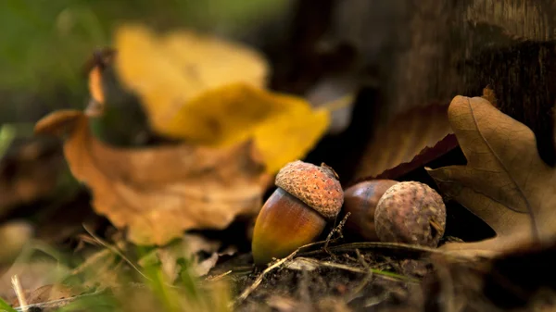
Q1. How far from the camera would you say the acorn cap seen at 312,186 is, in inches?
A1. The z-distance from the camera to the acorn cap seen at 312,186 is 7.0 in.

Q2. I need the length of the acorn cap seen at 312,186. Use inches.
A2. At full length, the acorn cap seen at 312,186 measures close to 0.7 in.

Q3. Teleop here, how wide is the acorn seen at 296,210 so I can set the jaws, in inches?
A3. A grasp on the acorn seen at 296,210 requires a jaw opening of about 0.6 in.

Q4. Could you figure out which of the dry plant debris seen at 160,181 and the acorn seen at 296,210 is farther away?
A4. Between the dry plant debris seen at 160,181 and the acorn seen at 296,210, the more distant from the lens is the dry plant debris.

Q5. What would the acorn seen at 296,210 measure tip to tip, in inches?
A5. Taking its longest dimension, the acorn seen at 296,210 measures about 1.1 in.

